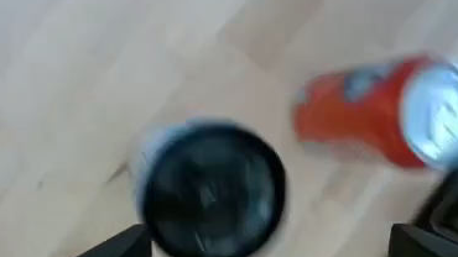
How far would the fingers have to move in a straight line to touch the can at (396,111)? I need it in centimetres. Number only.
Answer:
12.9
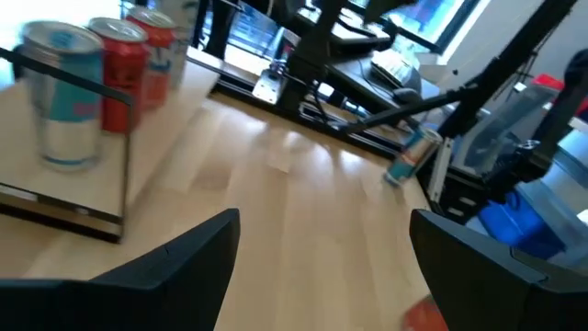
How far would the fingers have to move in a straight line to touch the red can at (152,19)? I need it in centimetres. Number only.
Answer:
37.5
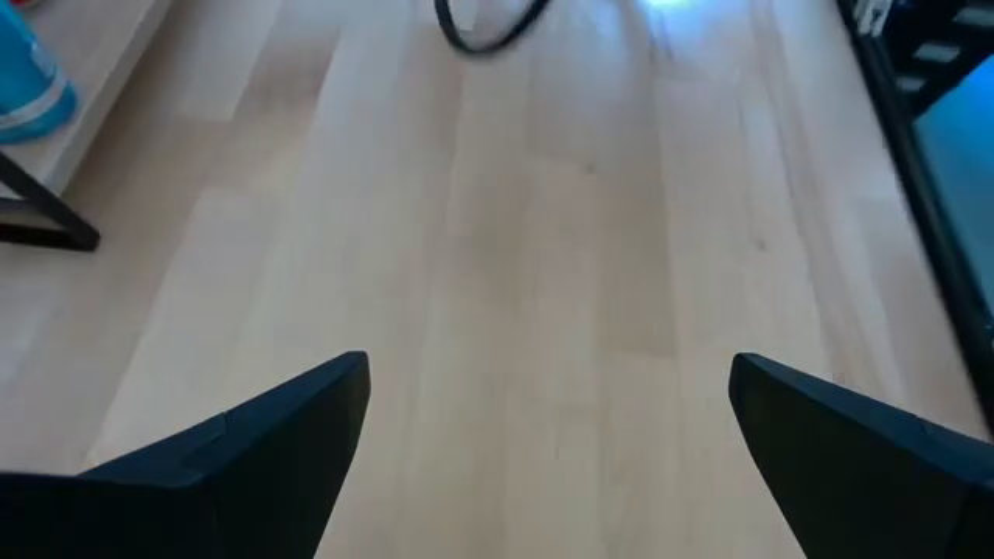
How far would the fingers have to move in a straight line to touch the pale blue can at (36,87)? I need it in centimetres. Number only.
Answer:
27.0
